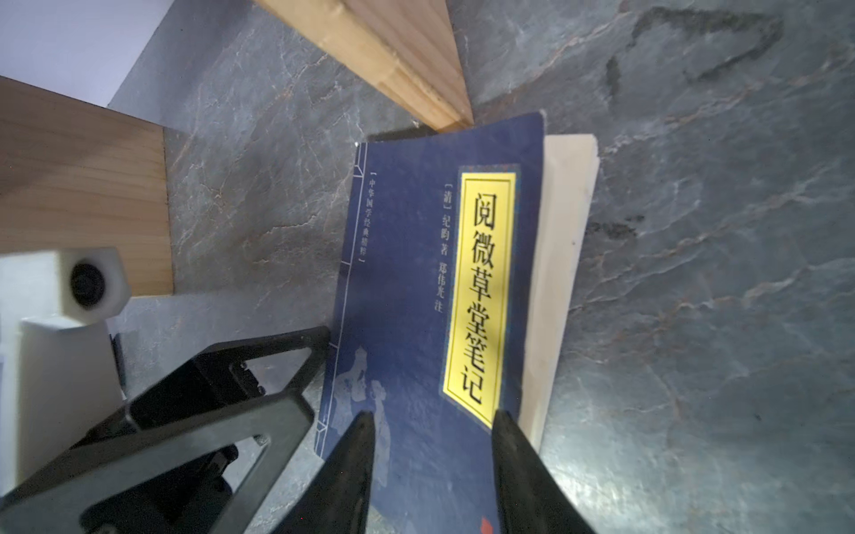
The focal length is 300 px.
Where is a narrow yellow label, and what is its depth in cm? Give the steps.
Position in the image: (485, 227)
Endpoints: (469, 411), (490, 172)
Size in pixels = sqrt((490 - 469)**2 + (411 - 172)**2) = 240 px
Real size ~ 9.2 cm
Distance from the camera = focal length * real size / size in pixels = 300 * 9.2 / 240 = 11.5 cm
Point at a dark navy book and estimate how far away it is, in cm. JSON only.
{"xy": [441, 234], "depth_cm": 13.4}
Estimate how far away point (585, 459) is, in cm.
12.0
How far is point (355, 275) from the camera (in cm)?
17.8
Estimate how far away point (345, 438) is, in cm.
7.9
